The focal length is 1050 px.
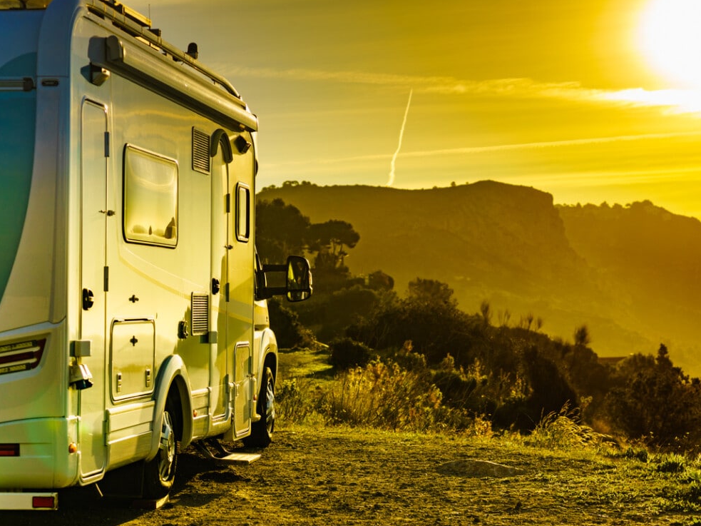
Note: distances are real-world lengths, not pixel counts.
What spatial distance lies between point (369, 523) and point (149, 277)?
2519 mm

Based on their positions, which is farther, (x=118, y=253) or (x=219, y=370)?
(x=219, y=370)

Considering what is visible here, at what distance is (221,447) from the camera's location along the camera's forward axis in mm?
11327

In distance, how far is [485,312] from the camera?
158 ft

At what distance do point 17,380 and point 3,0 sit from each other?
2727 millimetres

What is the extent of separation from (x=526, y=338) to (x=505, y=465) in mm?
38858

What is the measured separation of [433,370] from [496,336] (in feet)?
47.0

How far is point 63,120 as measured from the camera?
6466 millimetres

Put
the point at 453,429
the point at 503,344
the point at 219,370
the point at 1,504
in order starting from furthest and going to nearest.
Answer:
the point at 503,344 → the point at 453,429 → the point at 219,370 → the point at 1,504

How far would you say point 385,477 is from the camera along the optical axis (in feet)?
33.7

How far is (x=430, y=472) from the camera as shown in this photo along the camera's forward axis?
10.6 meters

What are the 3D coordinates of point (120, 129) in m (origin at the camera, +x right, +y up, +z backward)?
(-1.61, 0.94, -7.34)

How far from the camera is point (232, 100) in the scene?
397 inches

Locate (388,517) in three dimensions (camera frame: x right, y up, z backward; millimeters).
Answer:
(300, -2016, -8320)

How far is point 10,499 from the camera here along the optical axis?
633 centimetres

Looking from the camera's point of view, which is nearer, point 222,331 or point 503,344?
point 222,331

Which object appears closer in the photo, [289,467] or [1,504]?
[1,504]

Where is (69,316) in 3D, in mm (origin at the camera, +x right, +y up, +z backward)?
(-1724, -328, -6412)

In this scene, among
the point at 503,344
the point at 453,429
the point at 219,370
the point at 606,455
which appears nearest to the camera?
the point at 219,370

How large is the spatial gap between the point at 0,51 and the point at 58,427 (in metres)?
2.38

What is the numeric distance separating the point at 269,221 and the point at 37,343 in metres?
67.2

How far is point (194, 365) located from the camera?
869 cm

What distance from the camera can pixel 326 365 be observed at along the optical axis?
1238 inches
